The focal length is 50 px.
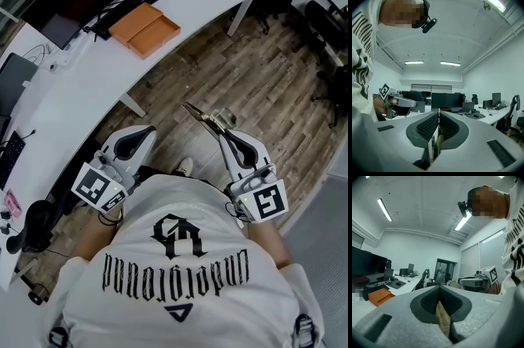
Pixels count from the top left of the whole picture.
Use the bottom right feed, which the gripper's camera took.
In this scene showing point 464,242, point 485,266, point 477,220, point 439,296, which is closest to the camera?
point 439,296

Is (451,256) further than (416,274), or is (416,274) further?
(451,256)

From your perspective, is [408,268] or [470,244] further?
[470,244]

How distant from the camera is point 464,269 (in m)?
2.193

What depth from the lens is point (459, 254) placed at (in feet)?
9.157

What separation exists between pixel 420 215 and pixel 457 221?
5.732 feet

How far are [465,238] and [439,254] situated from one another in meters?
1.686

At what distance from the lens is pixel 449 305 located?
0.220 feet

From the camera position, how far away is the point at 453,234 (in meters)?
2.427

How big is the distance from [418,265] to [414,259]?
40.7 cm

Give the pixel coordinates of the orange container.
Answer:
(381, 296)

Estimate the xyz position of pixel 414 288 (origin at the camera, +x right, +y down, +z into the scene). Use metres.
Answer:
(-0.543, 0.598, 1.034)

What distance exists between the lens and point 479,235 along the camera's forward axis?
1.486m

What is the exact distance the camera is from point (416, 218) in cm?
201.9

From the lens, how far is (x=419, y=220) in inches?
84.54

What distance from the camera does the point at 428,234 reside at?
2425 mm

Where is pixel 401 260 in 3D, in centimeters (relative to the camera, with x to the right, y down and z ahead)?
(-191.3, -9.1, 237.0)

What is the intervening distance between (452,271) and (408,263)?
8.470 feet
